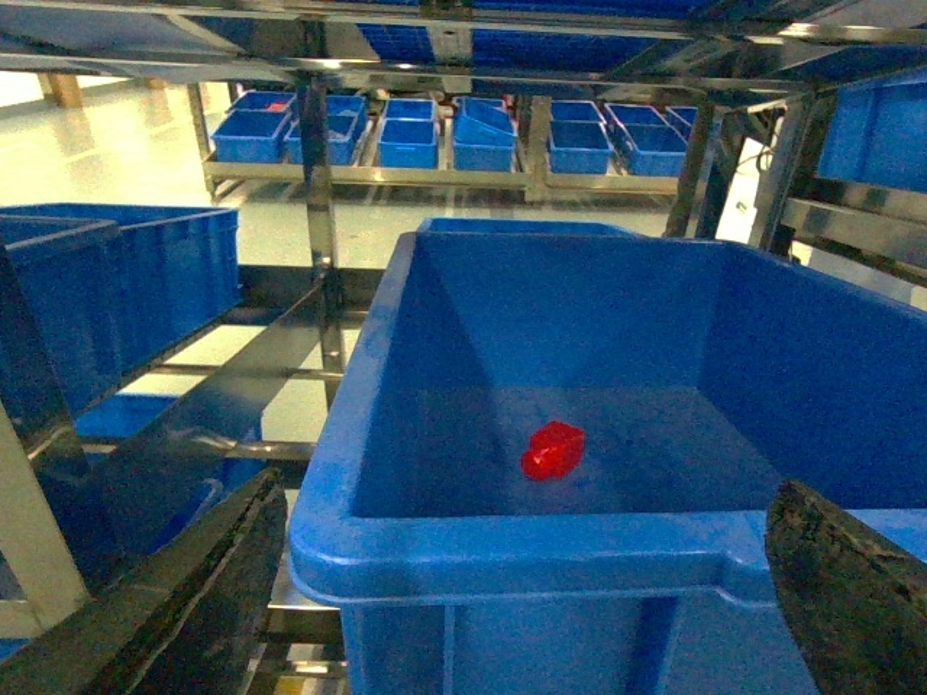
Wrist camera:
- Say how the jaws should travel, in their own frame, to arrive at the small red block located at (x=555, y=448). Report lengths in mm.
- It's 58 mm to the right, 240 mm down and 308 mm forward in the gripper's frame.
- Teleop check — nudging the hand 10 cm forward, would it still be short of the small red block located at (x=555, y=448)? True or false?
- true
